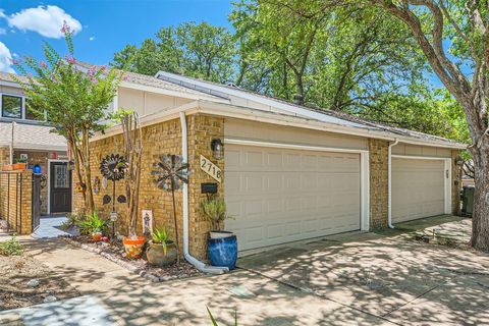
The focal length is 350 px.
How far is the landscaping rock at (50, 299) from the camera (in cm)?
443.8
